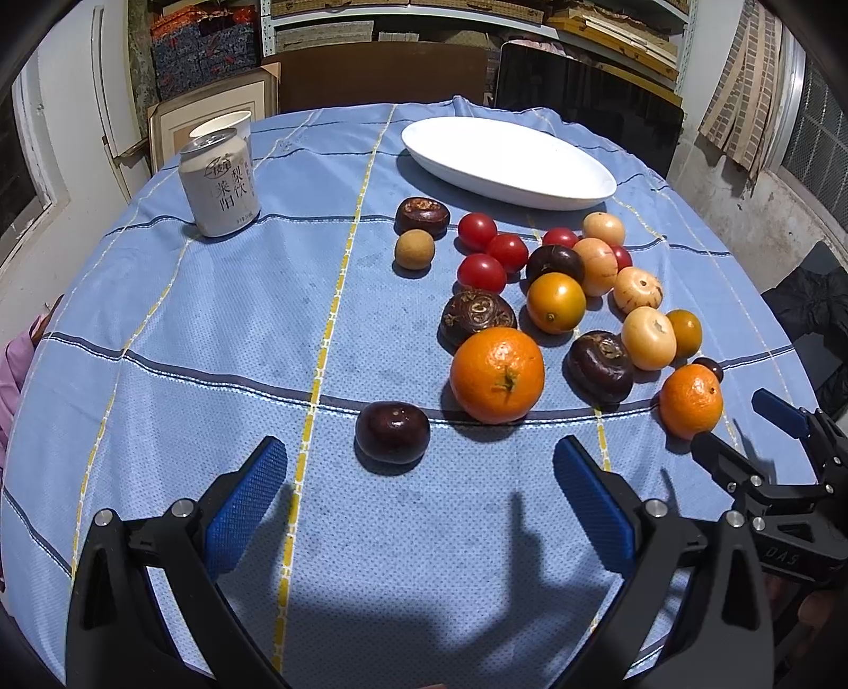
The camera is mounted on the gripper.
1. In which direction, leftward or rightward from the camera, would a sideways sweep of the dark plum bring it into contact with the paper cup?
leftward
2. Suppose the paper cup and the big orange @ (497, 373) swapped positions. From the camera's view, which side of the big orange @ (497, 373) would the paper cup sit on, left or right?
right
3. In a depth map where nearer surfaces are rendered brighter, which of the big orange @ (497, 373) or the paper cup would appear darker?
the paper cup
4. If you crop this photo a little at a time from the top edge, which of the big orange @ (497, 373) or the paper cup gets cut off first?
the paper cup
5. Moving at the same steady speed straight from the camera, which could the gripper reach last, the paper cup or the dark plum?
the paper cup
